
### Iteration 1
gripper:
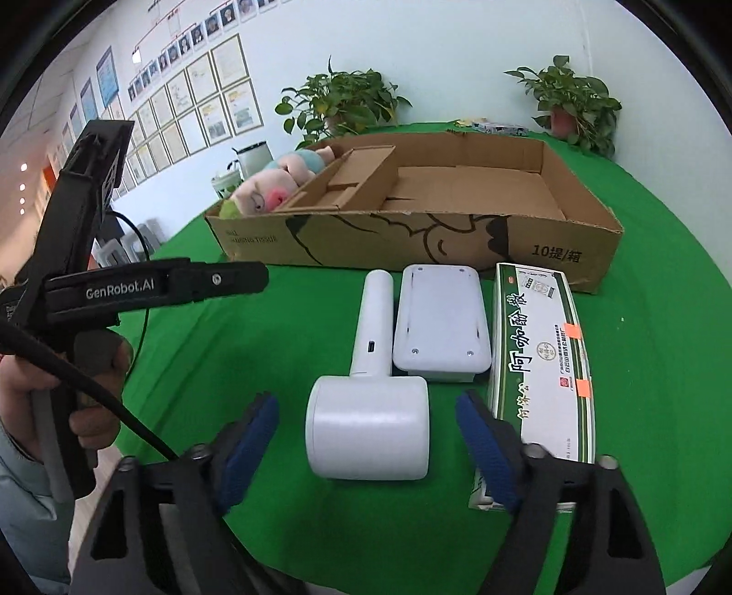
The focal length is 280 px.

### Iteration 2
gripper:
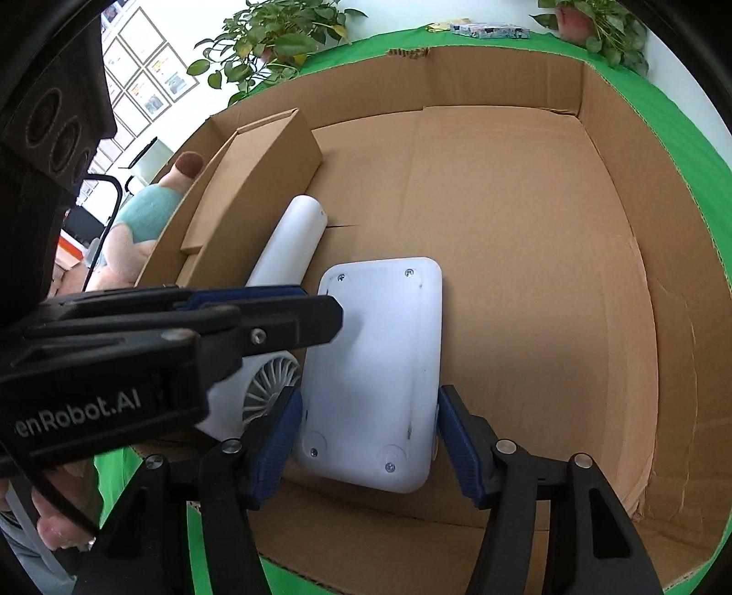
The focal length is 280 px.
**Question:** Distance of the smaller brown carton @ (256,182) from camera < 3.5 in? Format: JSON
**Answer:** {"answer": false}

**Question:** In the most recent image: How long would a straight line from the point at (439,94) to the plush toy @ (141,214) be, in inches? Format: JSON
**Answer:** {"answer_in": 12.5}

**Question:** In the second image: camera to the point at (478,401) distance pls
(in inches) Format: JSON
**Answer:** {"answer_in": 5.1}

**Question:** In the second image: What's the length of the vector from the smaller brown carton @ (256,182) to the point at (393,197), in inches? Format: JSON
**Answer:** {"answer_in": 4.1}

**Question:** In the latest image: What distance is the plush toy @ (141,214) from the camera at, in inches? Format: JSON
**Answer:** {"answer_in": 6.9}

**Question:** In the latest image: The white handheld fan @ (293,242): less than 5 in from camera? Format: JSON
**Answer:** {"answer": false}

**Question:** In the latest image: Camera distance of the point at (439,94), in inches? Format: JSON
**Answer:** {"answer_in": 8.8}

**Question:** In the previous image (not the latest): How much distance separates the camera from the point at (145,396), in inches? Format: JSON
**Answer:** {"answer_in": 8.7}

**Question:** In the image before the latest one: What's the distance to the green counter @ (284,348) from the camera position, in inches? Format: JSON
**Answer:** {"answer_in": 9.6}

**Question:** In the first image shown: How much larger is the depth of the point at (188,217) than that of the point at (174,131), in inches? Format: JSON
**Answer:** {"answer_in": 26.0}

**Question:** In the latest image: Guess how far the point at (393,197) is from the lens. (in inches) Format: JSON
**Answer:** {"answer_in": 7.7}

